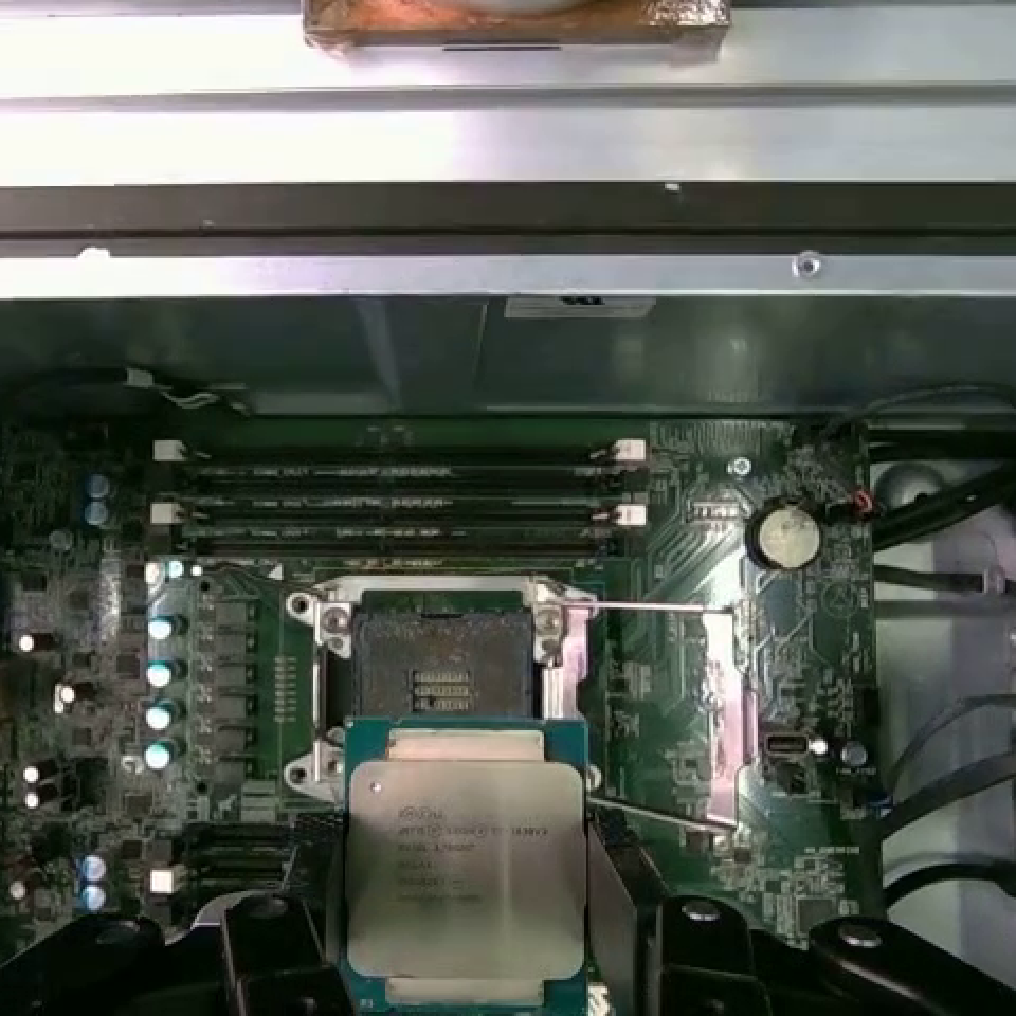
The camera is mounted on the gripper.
(1) If the picture were flipped upside down, would the coin battery at <779, 536> be below the cpu?
Solution: Yes
(2) From the camera's view, which side of the cpu should you push, right or left, to slide it away from the coin battery at <779, 536>?
Solution: Right
(3) Would a rightward swipe starting at the cpu, as seen by the camera, head toward the coin battery at <779, 536>?
Solution: Yes
(4) Compared with the coin battery at <779, 536>, does the cpu have more room between it and the photo's top edge?
Solution: Yes
